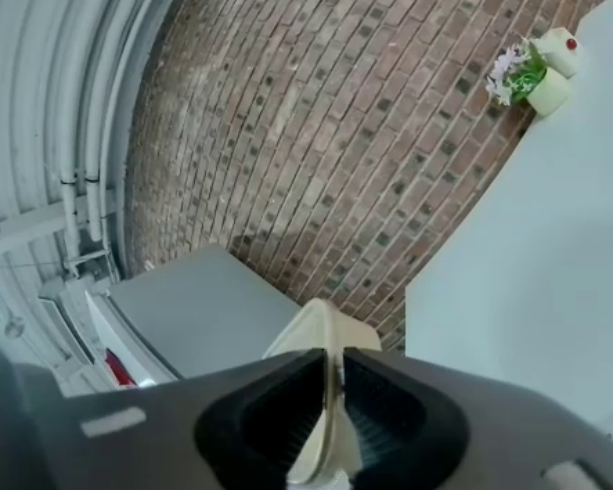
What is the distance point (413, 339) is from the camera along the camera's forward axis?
413mm

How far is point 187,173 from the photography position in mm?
919

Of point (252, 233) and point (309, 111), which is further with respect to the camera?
point (252, 233)

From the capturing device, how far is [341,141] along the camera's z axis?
606 millimetres

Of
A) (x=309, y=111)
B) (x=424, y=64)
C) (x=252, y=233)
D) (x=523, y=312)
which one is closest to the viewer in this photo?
(x=523, y=312)

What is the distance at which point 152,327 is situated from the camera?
19.09 inches

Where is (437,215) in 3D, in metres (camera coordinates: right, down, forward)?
(0.393, -0.091, 0.554)

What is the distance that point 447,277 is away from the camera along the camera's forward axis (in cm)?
43.7

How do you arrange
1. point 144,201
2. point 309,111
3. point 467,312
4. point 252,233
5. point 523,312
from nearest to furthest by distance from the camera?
point 523,312 → point 467,312 → point 309,111 → point 252,233 → point 144,201

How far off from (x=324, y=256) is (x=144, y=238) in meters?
1.310

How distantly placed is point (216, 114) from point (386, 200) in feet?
2.445

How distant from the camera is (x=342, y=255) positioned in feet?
2.400

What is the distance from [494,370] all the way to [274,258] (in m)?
0.780

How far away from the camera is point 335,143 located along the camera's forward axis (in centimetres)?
61.5

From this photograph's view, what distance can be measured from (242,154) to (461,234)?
2.596 ft

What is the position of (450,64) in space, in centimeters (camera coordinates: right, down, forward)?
(38.6, -51.4, 39.6)

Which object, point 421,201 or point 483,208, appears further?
point 421,201

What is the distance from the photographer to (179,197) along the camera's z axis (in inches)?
39.21

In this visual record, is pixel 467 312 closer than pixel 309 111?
Yes

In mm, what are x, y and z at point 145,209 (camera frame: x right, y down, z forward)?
(-1021, -221, 1178)

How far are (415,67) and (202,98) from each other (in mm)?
821

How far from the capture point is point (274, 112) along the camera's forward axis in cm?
65.9

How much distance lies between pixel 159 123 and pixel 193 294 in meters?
0.922
